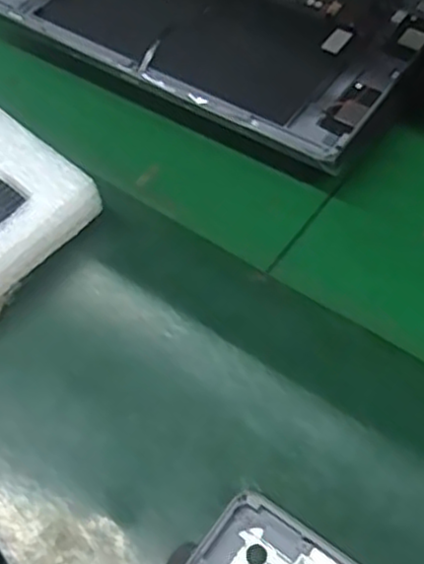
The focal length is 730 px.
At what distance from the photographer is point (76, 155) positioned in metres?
0.405

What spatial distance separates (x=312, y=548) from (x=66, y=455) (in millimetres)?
108

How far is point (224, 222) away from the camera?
363 millimetres

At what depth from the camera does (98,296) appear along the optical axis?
1.112 ft

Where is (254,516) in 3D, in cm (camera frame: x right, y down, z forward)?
(1.5, 8.3, 26.1)

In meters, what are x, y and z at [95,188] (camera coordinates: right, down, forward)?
(-0.055, -0.044, 0.344)

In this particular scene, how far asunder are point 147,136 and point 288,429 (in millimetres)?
179

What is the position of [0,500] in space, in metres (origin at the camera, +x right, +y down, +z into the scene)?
(-0.083, 0.086, 0.296)

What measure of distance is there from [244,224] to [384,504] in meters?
0.150

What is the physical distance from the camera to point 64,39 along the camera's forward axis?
0.417 m

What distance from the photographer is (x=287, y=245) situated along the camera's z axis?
1.165ft

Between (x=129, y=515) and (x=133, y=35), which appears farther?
(x=133, y=35)

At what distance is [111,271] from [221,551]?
5.64 inches

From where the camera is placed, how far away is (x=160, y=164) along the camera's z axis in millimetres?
386

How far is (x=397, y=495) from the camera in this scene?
281mm

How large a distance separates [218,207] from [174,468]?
0.137 meters

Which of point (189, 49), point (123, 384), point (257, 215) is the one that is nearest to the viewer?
point (123, 384)

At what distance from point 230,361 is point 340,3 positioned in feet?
0.788

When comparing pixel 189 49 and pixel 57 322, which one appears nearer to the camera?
pixel 57 322

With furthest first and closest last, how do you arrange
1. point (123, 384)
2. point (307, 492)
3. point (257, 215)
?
point (257, 215), point (123, 384), point (307, 492)

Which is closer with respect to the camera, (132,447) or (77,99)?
(132,447)

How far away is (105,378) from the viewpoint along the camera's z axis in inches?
12.53

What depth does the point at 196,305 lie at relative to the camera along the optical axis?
0.332 meters
